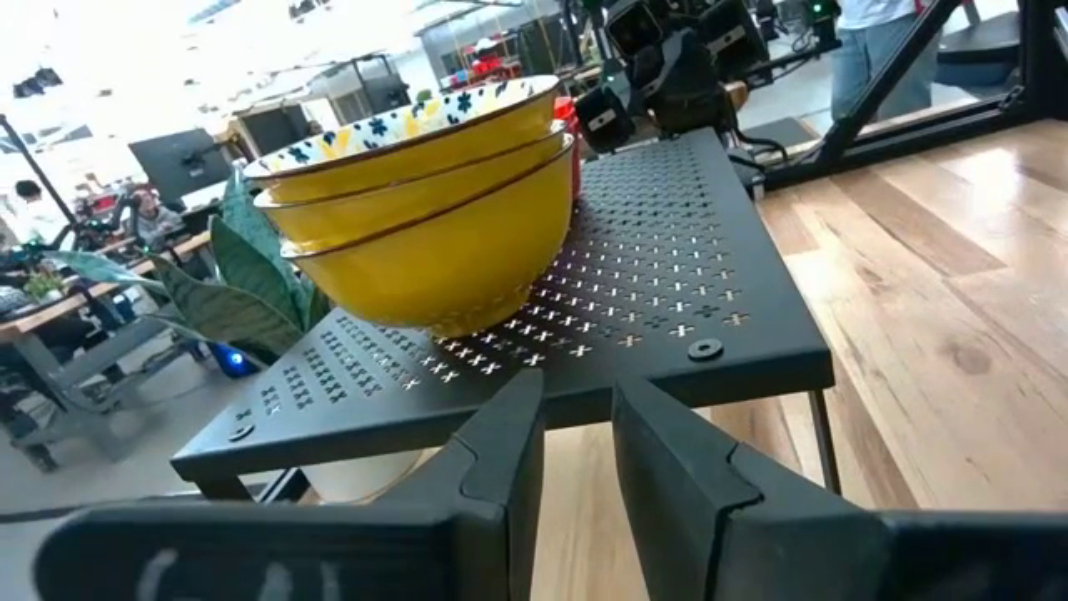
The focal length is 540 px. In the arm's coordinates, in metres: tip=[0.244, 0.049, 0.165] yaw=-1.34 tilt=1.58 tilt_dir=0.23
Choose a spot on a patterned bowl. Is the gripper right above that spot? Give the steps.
Patterned bowl: at (327, 222)
Where the gripper would land: below the picture
Error right in the picture ≈ -0.070 m
Error up in the picture ≈ 0.083 m
Picture right, in the arm's axes = (cos(yaw), sin(yaw)) = (cos(-1.34), sin(-1.34)) = (0.229, -0.973)
Picture up, in the arm's axes = (-sin(yaw), cos(yaw)) = (0.973, 0.229)
Move = error right * picture right + error up * picture up = -0.070 * (0.229, -0.973) + 0.083 * (0.973, 0.229) = (0.065, 0.087) m
Goal = tip + move = (0.244, 0.049) + (0.065, 0.087) = (0.309, 0.136) m
Distance to move = sqrt(0.065^2 + 0.087^2) = 0.109 m
Lined up (within 0.02 m)? 0.109 >= 0.02, so no
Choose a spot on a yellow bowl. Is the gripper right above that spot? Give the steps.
Yellow bowl: at (439, 276)
Where the gripper would land: below the picture
Error right in the picture ≈ -0.044 m
Error up in the picture ≈ 0.089 m
Picture right, in the arm's axes = (cos(yaw), sin(yaw)) = (cos(-1.34), sin(-1.34)) = (0.229, -0.973)
Picture up, in the arm's axes = (-sin(yaw), cos(yaw)) = (0.973, 0.229)
Move = error right * picture right + error up * picture up = -0.044 * (0.229, -0.973) + 0.089 * (0.973, 0.229) = (0.077, 0.063) m
Goal = tip + move = (0.244, 0.049) + (0.077, 0.063) = (0.321, 0.112) m
Distance to move = sqrt(0.077^2 + 0.063^2) = 0.099 m
Lined up (within 0.02 m)? 0.099 >= 0.02, so no
